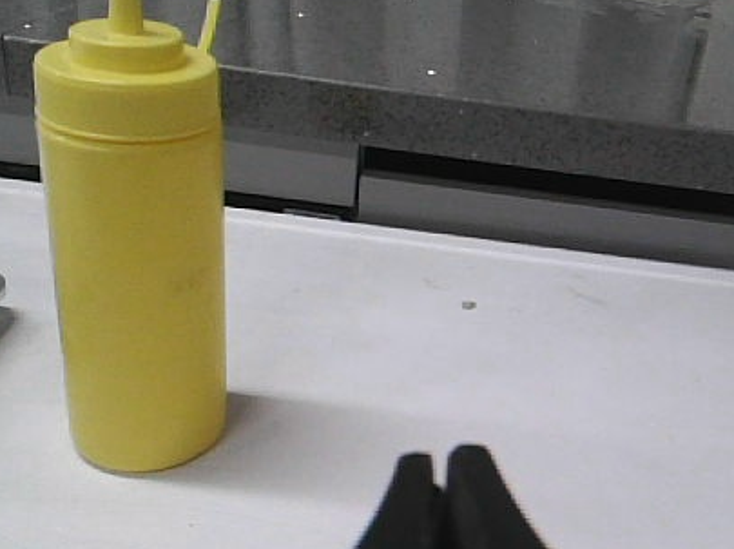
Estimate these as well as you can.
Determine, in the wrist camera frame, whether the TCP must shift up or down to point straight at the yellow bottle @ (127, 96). up
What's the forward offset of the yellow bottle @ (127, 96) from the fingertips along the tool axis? about 194 mm
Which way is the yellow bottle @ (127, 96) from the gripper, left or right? left
